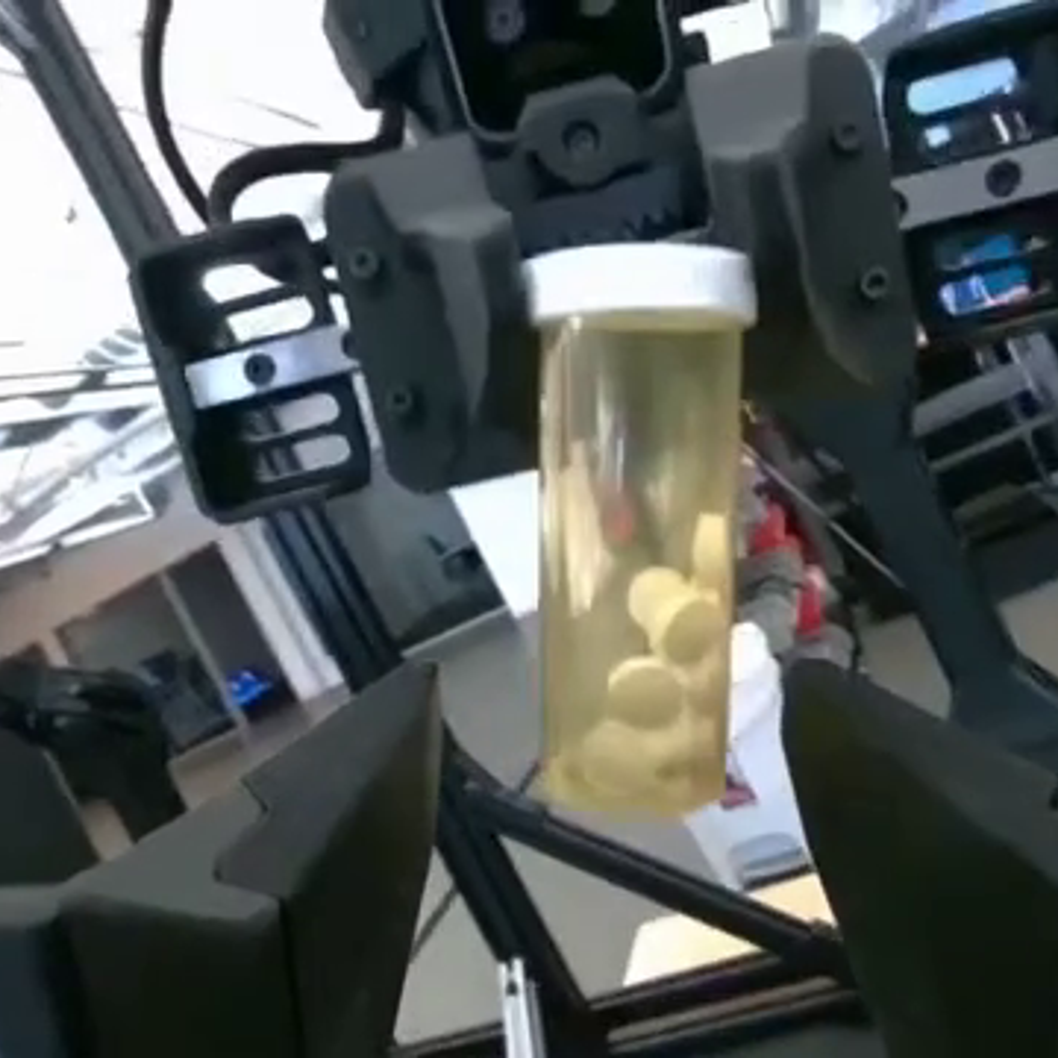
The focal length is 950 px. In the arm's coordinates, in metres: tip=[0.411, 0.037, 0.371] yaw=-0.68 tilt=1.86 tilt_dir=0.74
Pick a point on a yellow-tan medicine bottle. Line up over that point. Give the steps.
Yellow-tan medicine bottle: pixel (639, 559)
Where the gripper would land: (610, 694)
Error right in the image ~ 0.009 m
Error up in the image ~ -0.005 m (as if seen from straight overhead; perspective puts the point's pixel above the landing spot)
Image right, in the arm's axes = (cos(yaw), sin(yaw)) = (cos(-0.68), sin(-0.68)) = (0.778, -0.629)
Image up, in the arm's axes = (-sin(yaw), cos(yaw)) = (0.629, 0.778)
Move = error right * image right + error up * image up = 0.009 * (0.778, -0.629) + (-0.005) * (0.629, 0.778) = (0.004, -0.010) m
Target = tip + move = (0.411, 0.037) + (0.004, -0.010) = (0.415, 0.027) m
Length of the move = sqrt(0.004**2 + (-0.010)**2) = 0.011 m
Lined up before moving (within 0.02 m)? 0.011 < 0.02, so yes
